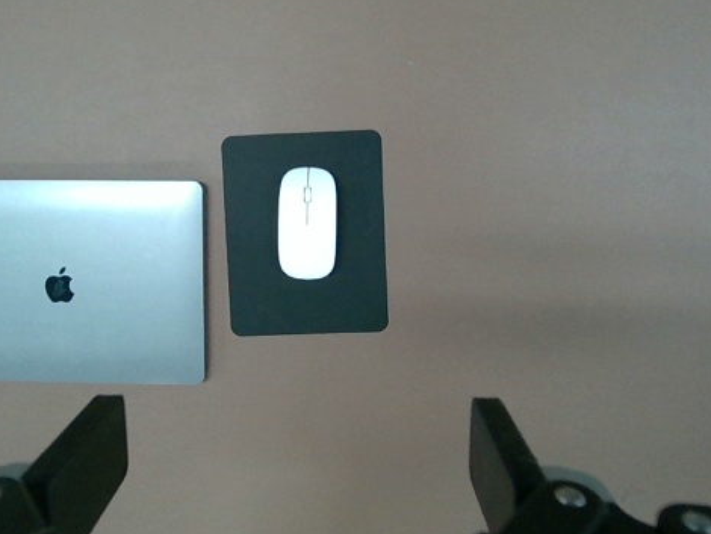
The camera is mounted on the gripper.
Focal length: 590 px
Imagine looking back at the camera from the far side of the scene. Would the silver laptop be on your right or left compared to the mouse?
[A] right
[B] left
A

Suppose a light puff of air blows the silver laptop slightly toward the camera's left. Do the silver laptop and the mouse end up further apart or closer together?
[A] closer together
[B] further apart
B

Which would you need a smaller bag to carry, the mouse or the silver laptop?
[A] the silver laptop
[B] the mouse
B

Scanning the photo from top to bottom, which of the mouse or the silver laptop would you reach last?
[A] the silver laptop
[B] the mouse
A

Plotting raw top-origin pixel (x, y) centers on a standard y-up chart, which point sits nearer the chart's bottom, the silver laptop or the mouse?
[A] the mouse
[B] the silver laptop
A

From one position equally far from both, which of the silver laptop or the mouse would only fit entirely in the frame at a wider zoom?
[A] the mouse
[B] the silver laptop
B

